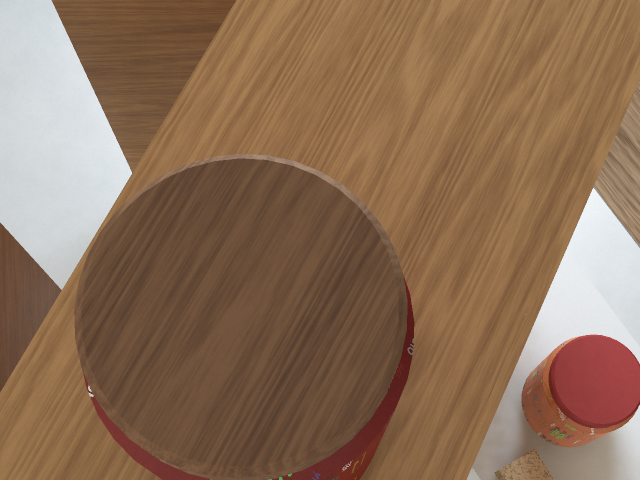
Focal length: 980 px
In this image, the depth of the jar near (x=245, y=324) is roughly 206 millimeters.
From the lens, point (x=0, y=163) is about 1031 millimeters away.
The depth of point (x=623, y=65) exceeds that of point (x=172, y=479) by 169 millimeters.
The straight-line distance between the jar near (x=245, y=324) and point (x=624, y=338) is 831 millimeters.
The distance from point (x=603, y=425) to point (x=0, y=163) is 658 millimeters.
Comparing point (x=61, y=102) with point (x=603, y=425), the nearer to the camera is point (x=603, y=425).
